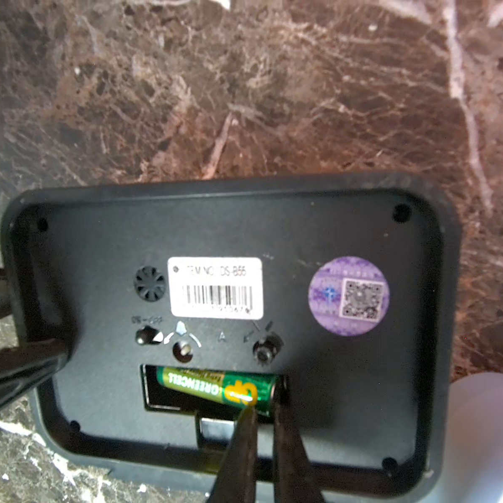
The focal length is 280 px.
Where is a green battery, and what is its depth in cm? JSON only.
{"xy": [216, 386], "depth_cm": 9.8}
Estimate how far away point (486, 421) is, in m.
0.093
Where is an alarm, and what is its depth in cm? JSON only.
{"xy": [255, 301], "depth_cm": 9.1}
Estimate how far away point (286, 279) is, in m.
0.088
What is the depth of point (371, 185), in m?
0.074
